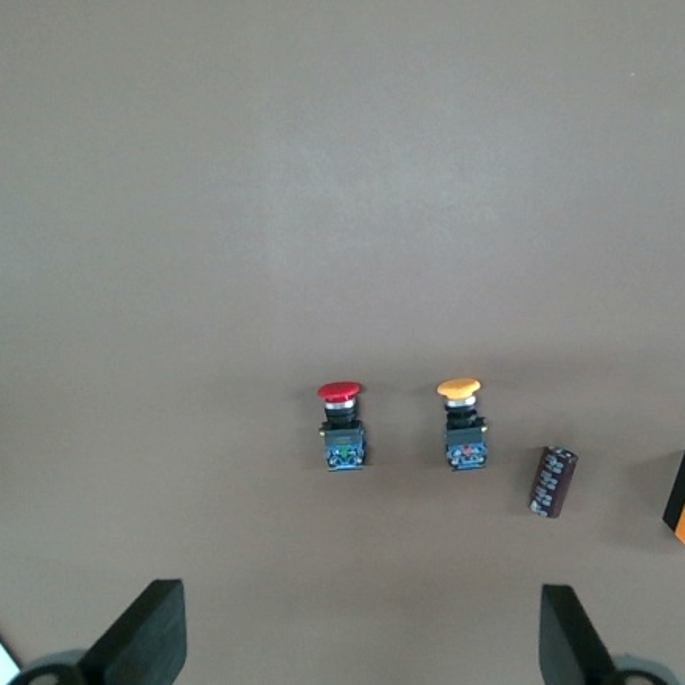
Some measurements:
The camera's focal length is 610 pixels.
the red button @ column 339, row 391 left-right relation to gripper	Left.
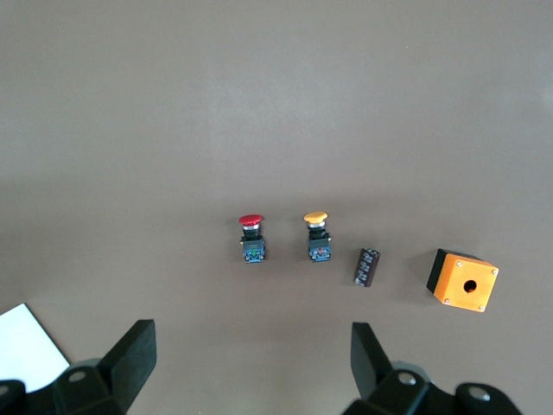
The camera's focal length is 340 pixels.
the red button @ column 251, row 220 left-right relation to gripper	Left.
